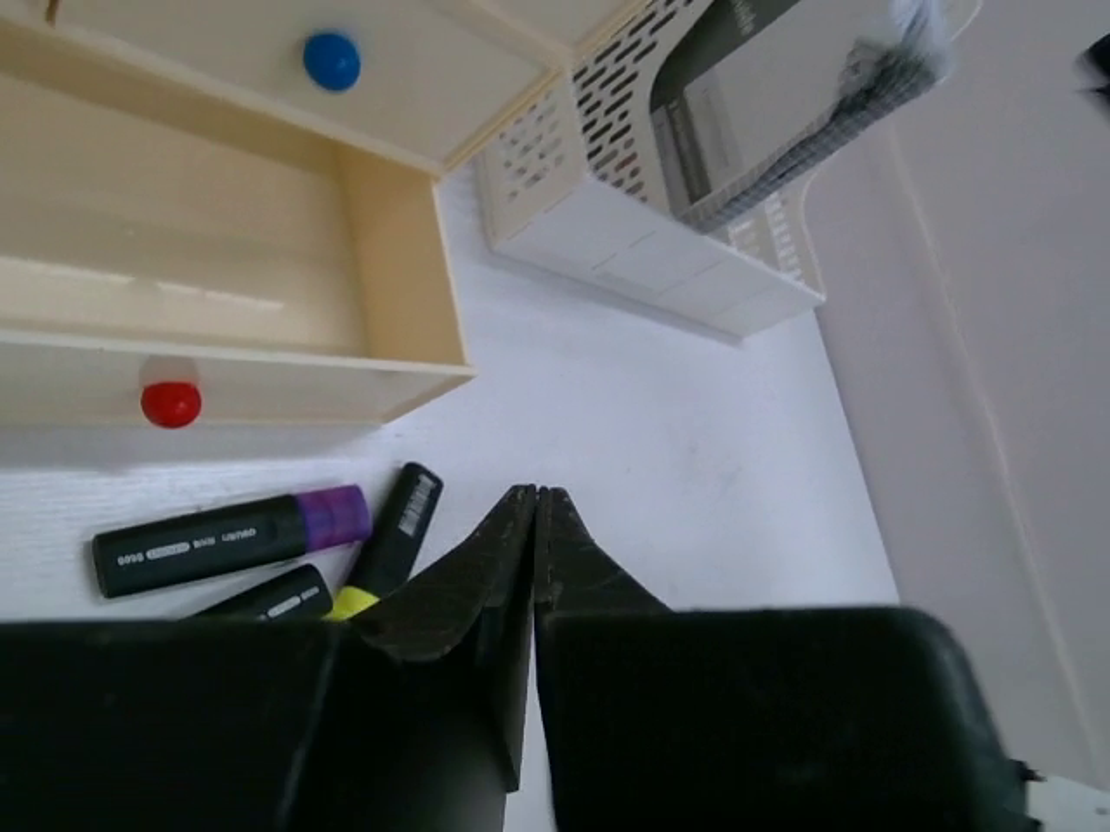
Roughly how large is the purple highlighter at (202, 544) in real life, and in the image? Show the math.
Actual span: about 10.4 cm
Opposite edges: (97, 568), (368, 509)
Span in pixels = sqrt((368 - 97)^2 + (568 - 509)^2) = 277 px
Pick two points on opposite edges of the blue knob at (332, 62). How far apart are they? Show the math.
Actual span: about 1.8 cm
Opposite edges: (304, 62), (359, 62)
Span in pixels = 359 - 304 = 55 px
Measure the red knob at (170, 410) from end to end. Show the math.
Actual span: about 1.6 cm
Opposite edges: (170, 382), (170, 429)
Span in pixels = 429 - 382 = 47 px
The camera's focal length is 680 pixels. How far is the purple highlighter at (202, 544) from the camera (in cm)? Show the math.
Distance = focal length * actual span / span in pixels = 680 * 10.4 / 277 = 25.5 cm
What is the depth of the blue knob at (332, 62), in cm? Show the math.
Distance = focal length * actual span / span in pixels = 680 * 1.8 / 55 = 22.3 cm
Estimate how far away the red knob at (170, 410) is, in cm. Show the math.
Distance = focal length * actual span / span in pixels = 680 * 1.6 / 47 = 23.1 cm
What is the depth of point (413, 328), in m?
0.32
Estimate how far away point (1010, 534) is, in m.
0.69
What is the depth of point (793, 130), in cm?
39.8
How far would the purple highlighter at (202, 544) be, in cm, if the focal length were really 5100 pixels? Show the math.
Distance = focal length * actual span / span in pixels = 5100 * 10.4 / 277 = 191.5 cm
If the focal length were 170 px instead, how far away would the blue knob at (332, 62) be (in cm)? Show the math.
Distance = focal length * actual span / span in pixels = 170 * 1.8 / 55 = 5.6 cm
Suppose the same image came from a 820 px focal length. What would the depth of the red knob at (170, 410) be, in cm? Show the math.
Distance = focal length * actual span / span in pixels = 820 * 1.6 / 47 = 27.9 cm
